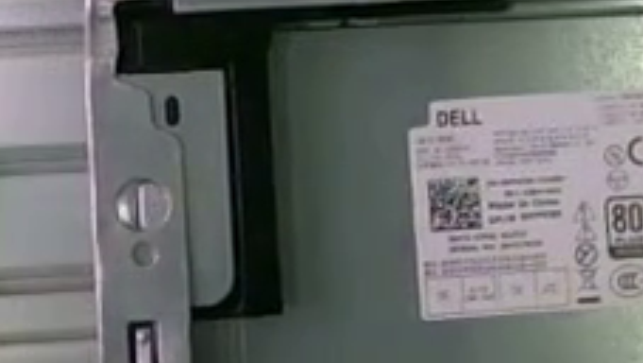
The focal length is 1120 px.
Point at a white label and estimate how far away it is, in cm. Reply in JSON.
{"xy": [559, 199], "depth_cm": 21.9}
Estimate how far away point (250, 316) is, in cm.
20.7
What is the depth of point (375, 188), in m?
0.218
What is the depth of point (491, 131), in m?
0.219
